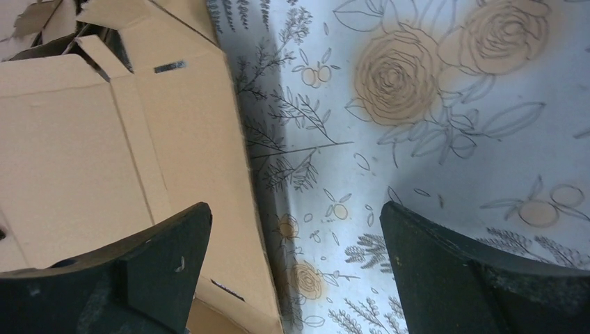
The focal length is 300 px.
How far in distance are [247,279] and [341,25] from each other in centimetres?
18.7

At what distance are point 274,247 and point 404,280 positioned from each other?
0.12 m

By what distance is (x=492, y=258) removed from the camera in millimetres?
76

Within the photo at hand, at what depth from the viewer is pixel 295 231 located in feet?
0.66

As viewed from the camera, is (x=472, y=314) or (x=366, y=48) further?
(x=366, y=48)

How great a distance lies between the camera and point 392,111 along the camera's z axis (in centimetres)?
13.9

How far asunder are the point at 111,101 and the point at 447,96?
0.25m

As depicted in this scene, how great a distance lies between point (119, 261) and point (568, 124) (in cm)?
14.4

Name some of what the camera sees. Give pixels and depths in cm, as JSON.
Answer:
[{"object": "paper box", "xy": [104, 139], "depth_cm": 26.2}]

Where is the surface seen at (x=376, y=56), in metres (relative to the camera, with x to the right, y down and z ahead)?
(0.036, -0.052, 0.137)

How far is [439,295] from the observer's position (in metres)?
0.09

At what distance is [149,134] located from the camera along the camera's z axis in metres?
0.26

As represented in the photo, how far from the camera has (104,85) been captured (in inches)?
9.59

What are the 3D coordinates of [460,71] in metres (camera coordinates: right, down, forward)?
(0.064, -0.039, 0.117)

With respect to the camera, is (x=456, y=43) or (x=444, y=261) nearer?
(x=444, y=261)

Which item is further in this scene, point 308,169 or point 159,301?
point 308,169

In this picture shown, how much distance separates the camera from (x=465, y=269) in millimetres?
74

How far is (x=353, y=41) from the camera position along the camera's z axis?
0.14 metres
